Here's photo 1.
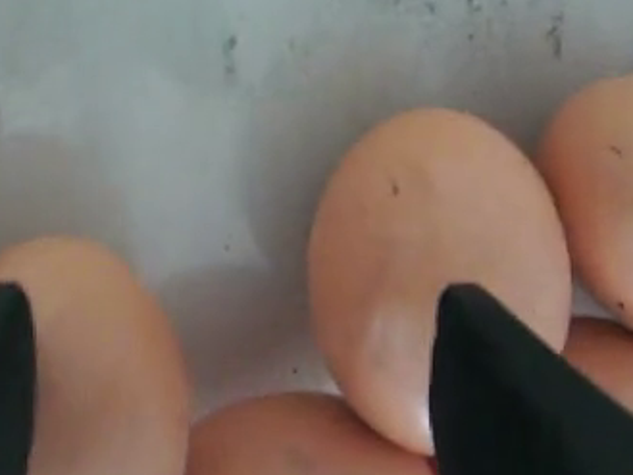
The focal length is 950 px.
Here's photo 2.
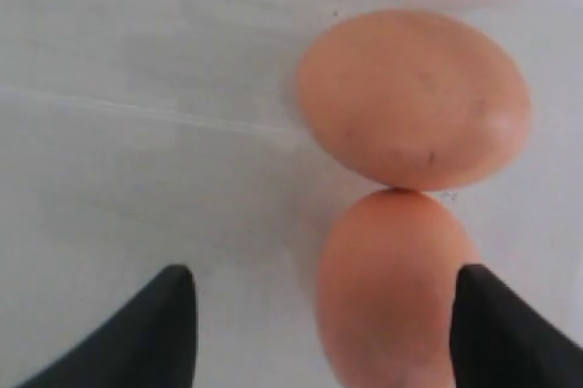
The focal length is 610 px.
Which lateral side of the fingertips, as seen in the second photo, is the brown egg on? right
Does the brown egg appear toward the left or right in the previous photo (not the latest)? right
